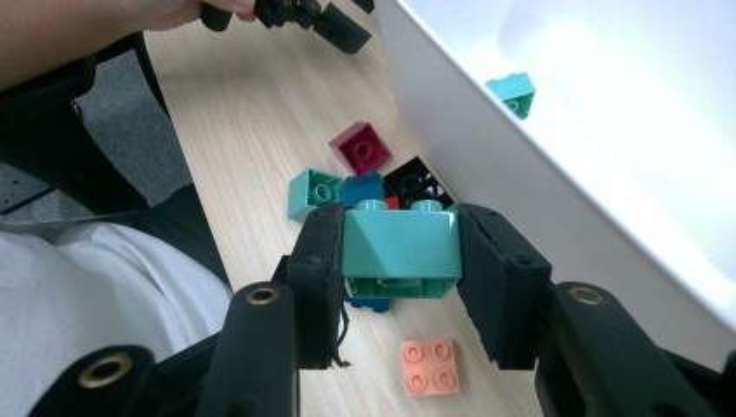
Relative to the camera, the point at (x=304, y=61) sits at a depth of 14.2 inches.
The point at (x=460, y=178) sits 9.5 inches from the camera.
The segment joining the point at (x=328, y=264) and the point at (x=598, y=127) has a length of 11.2 inches.
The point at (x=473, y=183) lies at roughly 8.9 inches from the camera.
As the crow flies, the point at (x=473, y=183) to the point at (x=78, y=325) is 11.3 inches.
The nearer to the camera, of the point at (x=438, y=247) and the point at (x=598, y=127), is the point at (x=438, y=247).
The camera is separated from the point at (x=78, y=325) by 10.4 inches.
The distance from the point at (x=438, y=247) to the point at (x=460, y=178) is 5.9 inches.
